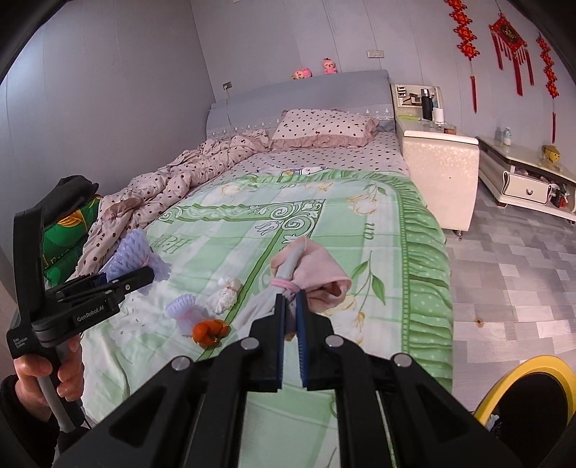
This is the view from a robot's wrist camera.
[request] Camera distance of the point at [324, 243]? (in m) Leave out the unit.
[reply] 0.50
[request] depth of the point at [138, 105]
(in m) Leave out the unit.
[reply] 1.42
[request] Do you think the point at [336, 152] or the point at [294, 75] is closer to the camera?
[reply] point at [336, 152]
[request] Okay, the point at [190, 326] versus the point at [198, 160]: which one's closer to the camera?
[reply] point at [190, 326]
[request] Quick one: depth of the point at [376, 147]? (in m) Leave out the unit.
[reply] 1.20
